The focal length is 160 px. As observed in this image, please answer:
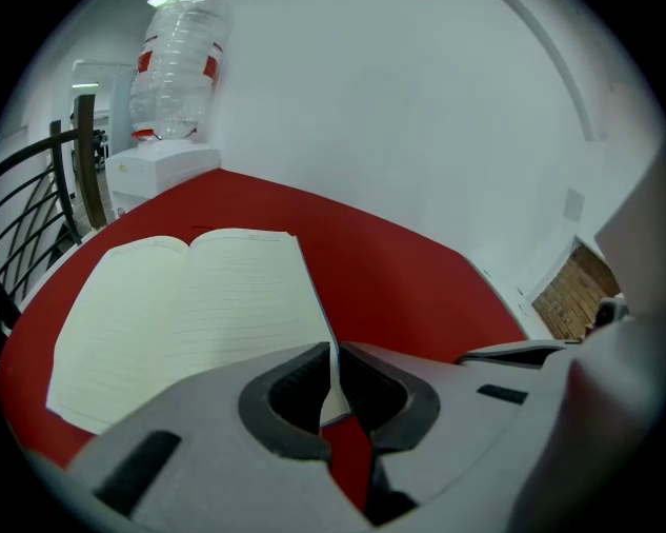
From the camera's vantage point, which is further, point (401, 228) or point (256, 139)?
point (401, 228)

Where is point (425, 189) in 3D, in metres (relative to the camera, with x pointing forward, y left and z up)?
(0.510, -0.345, 0.289)

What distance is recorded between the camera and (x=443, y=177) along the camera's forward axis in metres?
0.48

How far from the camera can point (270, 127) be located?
15.28 inches

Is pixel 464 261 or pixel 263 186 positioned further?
pixel 464 261

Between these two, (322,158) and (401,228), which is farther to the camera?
(401,228)

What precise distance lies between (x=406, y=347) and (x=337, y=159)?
0.54 meters

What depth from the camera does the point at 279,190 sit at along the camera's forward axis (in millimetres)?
450

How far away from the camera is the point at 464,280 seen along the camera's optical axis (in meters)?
0.43

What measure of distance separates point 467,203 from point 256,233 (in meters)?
0.78

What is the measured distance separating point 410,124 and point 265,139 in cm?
47.1

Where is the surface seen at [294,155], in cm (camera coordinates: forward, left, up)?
(44.9, 12.7, 36.2)

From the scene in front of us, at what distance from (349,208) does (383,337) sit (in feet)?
1.51

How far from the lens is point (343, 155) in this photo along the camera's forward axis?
1.487ft

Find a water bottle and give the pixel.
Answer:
(179, 70)

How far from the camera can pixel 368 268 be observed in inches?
11.46

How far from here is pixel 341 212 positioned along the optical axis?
18.59 inches

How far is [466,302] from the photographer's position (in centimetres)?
33.1
